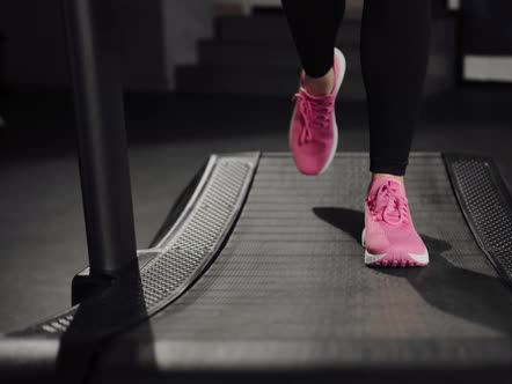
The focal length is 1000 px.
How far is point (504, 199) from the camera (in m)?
1.64
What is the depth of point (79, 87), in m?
1.30
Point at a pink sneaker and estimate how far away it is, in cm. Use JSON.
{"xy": [315, 125], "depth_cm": 163.1}
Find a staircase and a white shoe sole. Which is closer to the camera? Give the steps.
Staircase: pixel (278, 60), depth: about 430.6 cm
White shoe sole: pixel (396, 264), depth: about 138.6 cm
Comparison: 138.6 < 430.6
Closer to the camera: white shoe sole
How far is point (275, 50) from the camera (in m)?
4.34
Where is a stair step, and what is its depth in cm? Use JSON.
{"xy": [271, 82], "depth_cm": 419.7}
